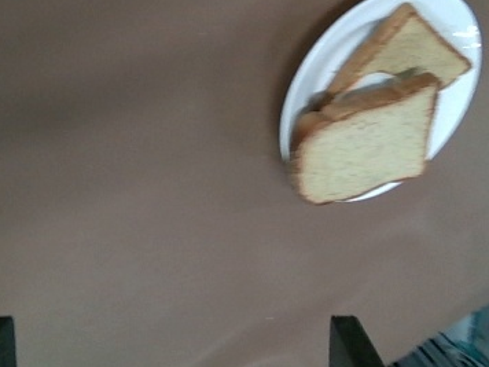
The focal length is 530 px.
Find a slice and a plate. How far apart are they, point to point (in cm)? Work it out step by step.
Slice: pixel (366, 140), depth ≈ 47.2 cm
Plate: pixel (440, 6), depth ≈ 47.2 cm
Offset across the image ≈ 13.7 cm
Depth offset = 47.2 - 47.2 = 0.0 cm
Distance = √(offset across the image² + depth offset²) = √(13.7² + 0.0²) = 13.7 cm
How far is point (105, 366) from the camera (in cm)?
54.4
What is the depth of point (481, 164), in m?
0.662
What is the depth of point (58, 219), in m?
0.440
